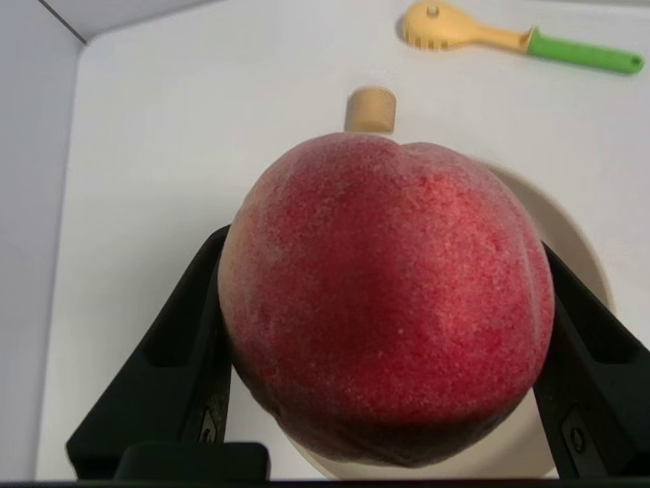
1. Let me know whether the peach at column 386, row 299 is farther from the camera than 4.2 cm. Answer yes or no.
Yes
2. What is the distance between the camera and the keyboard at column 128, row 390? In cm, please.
No keyboard in view
